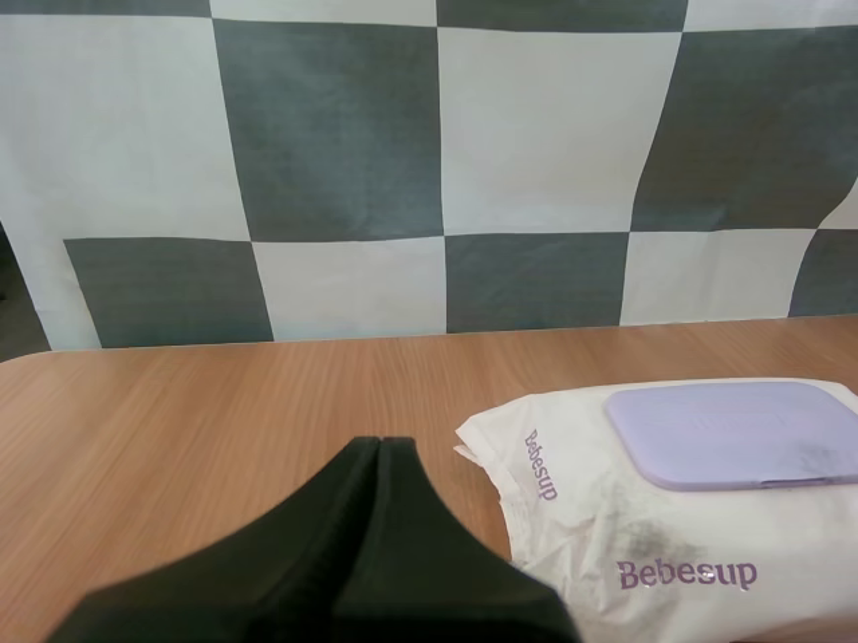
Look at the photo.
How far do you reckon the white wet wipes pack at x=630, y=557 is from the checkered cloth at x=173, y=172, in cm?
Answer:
38.8
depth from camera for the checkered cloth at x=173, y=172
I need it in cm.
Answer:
38.8
